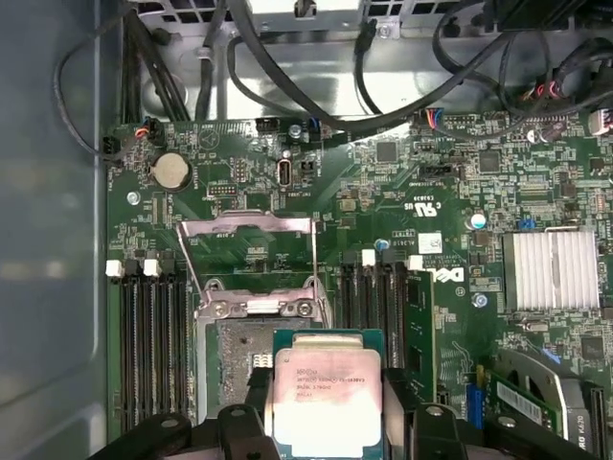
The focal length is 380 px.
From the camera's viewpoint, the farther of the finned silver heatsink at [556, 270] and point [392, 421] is the finned silver heatsink at [556, 270].
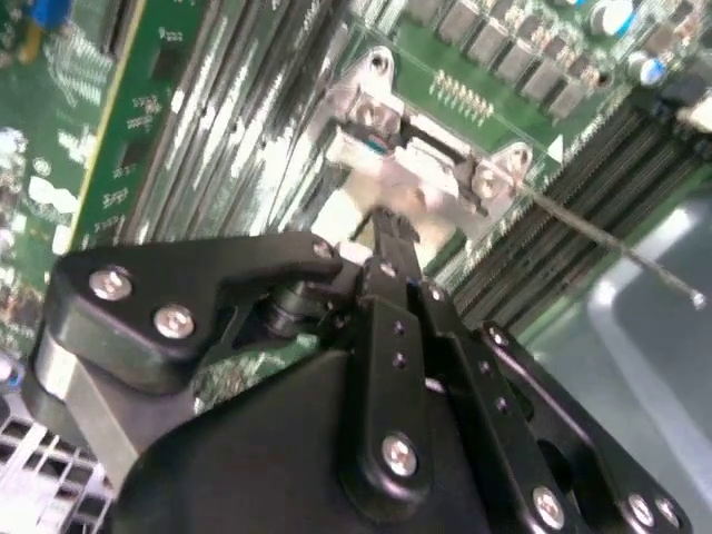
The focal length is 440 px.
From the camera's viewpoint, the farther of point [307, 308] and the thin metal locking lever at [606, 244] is the thin metal locking lever at [606, 244].
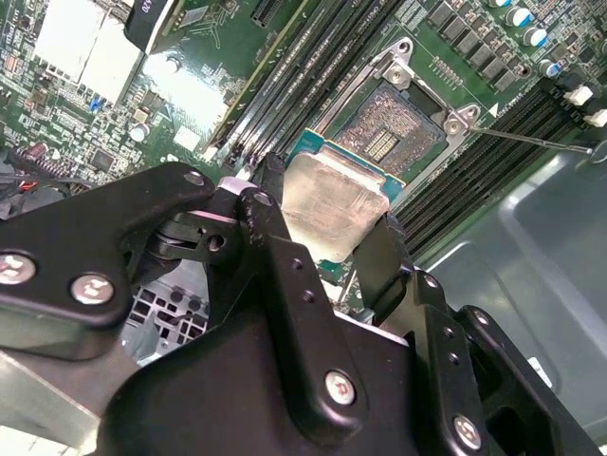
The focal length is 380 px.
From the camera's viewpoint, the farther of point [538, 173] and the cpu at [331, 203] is point [538, 173].
